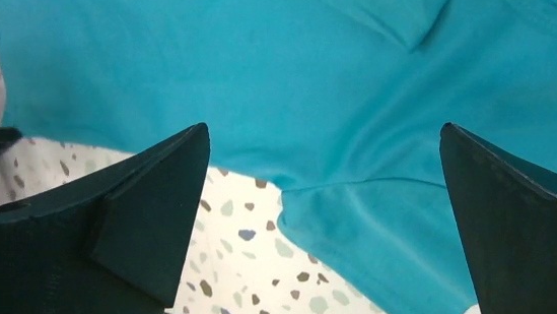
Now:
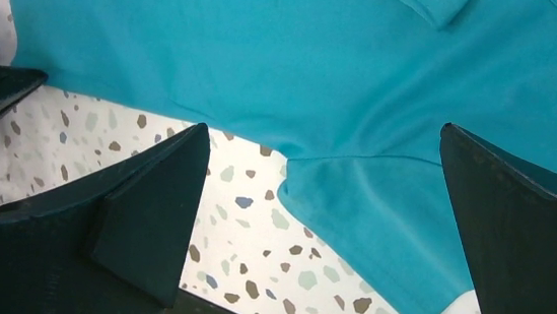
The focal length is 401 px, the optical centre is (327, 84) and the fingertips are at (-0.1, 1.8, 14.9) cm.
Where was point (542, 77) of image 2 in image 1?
[518, 89]
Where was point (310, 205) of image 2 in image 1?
[310, 233]
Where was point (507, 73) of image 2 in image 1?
[484, 87]
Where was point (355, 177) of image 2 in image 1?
[349, 202]
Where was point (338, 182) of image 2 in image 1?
[334, 208]
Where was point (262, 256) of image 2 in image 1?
[271, 286]
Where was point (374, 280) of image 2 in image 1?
[382, 301]
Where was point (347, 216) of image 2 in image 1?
[348, 241]
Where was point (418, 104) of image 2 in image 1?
[401, 125]
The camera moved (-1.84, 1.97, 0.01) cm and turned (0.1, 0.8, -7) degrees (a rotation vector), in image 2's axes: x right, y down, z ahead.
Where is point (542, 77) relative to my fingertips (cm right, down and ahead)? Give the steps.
In image 1: (518, 89)
Lens distortion: small
Corrected for the turn = (518, 89) rotated by (-0.1, -0.8, 7) degrees = (509, 112)
Disparity in y = 112 − 77 = 35 px
Pixels from centre = 112 − 84 = 28 px
Depth = (focal length × move down − pixels from centre × move ahead) ÷ disparity = (401 × 1.97 − 28 × 0.01) ÷ 35 = (789.97 − 0.28) ÷ 35 = 789.69 ÷ 35 = 22.6 cm
Right of the camera = (x − centre x) × depth ÷ focal length = (542 − 327) × 22.6 ÷ 401 = 12.1 cm
Down from the camera = (y − centre y) × depth ÷ focal length = (77 − 84) × 22.6 ÷ 401 = -0.4 cm
From the fingertips = (right, down, depth) − fingertips = (12.1, -0.4, 22.6) − (-0.1, 1.8, 14.9) = (12.2, -2.2, 7.7) cm
Would the fingertips close on that exact spot? no
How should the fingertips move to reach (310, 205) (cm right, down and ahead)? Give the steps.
In image 1: (310, 233)
Lens distortion: small
Corrected for the turn = (310, 233) rotated by (-0.1, -0.8, 7) degrees = (286, 230)
Disparity in y = 230 − 205 = 25 px
Pixels from centre = 230 − 84 = 146 px
Depth = (focal length × move down − pixels from centre × move ahead) ÷ disparity = (401 × 1.97 − 146 × 0.01) ÷ 25 = (789.97 − 1.46) ÷ 25 = 788.51 ÷ 25 = 31.5 cm
Right of the camera = (x − centre x) × depth ÷ focal length = (310 − 327) × 31.5 ÷ 401 = -1.3 cm
Down from the camera = (y − centre y) × depth ÷ focal length = (205 − 84) × 31.5 ÷ 401 = 9.5 cm
From the fingertips = (right, down, depth) − fingertips = (-1.3, 9.5, 31.5) − (-0.1, 1.8, 14.9) = (-1.2, 7.7, 16.6) cm
Would the fingertips close on that exact spot? no
